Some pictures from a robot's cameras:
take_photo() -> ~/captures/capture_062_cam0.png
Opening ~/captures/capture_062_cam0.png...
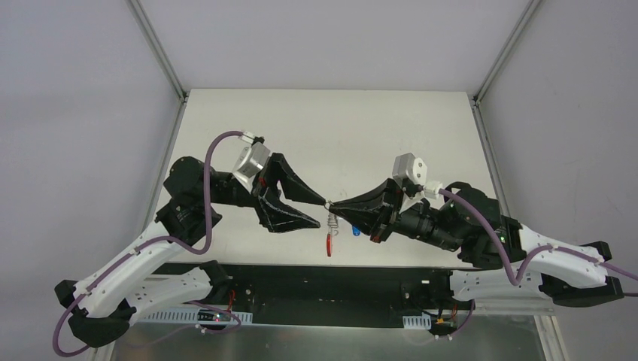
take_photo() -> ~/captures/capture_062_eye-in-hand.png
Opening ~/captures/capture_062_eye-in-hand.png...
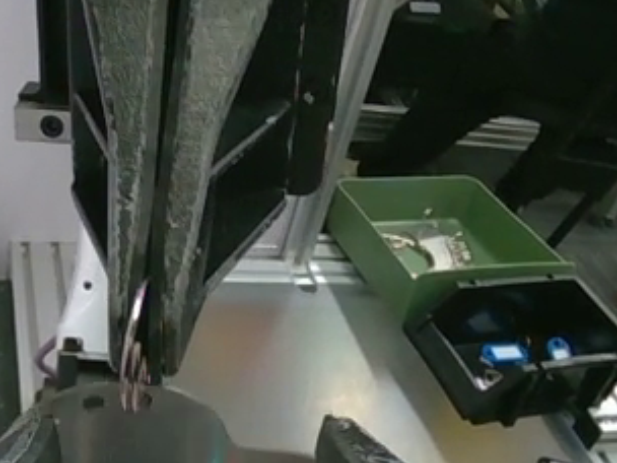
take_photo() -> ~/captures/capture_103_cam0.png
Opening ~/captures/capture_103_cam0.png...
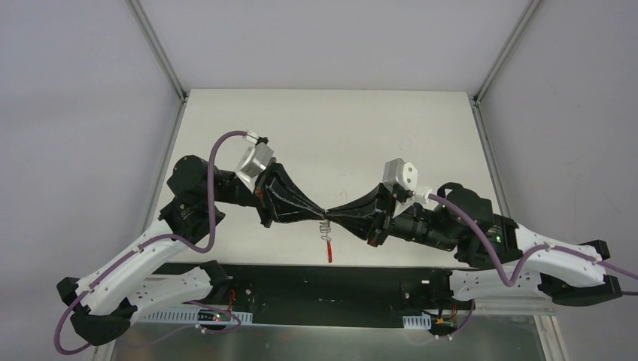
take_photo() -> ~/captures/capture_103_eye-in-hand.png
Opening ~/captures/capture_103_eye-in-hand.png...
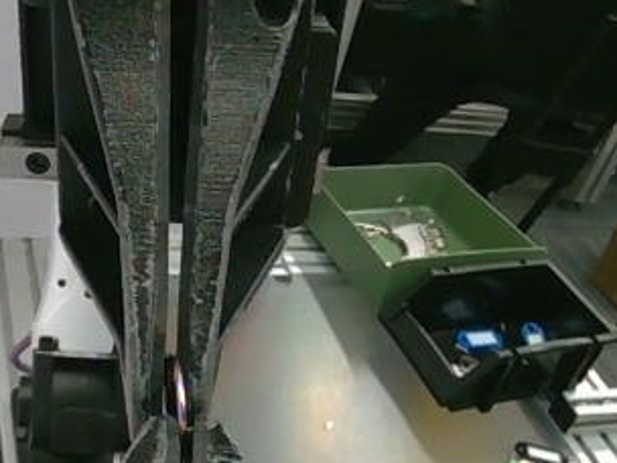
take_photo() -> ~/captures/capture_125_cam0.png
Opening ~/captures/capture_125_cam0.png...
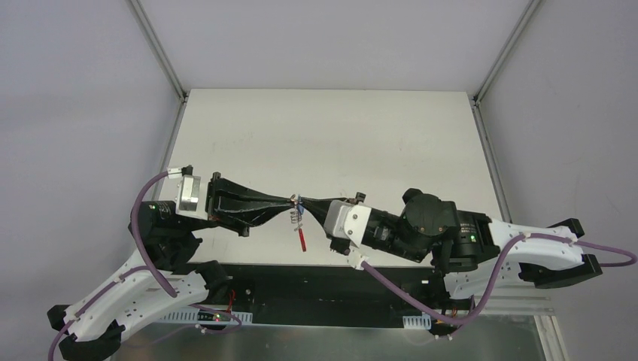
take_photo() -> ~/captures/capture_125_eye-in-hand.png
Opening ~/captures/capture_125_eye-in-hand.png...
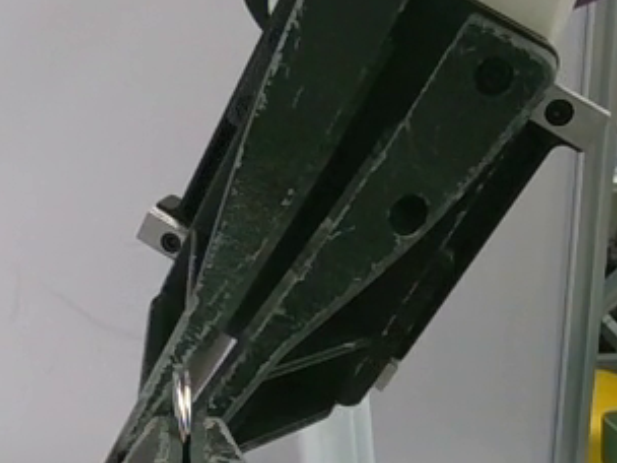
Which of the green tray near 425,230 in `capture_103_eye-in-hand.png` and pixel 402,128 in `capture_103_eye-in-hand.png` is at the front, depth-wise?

Going with the green tray near 425,230 in `capture_103_eye-in-hand.png`.

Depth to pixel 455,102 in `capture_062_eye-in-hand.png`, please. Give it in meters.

About 2.20m.

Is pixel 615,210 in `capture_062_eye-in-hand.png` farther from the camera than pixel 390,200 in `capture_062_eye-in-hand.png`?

Yes

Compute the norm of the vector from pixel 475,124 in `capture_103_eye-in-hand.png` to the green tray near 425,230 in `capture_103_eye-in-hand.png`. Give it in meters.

About 1.83m apart.

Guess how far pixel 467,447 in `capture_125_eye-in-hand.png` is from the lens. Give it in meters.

Close to 0.90m.

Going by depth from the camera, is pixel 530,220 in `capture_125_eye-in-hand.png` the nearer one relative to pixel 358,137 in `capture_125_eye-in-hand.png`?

No

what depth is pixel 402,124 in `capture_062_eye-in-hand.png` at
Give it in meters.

The camera is 2.36m from pixel 402,124 in `capture_062_eye-in-hand.png`.

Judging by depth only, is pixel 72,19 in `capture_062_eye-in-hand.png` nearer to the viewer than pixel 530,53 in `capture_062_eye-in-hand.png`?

Yes

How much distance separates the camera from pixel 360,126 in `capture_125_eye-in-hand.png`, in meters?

Maybe 0.19m.

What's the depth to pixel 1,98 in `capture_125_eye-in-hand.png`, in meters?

0.76m from the camera.

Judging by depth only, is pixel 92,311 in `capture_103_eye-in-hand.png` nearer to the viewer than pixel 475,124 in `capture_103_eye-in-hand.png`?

Yes

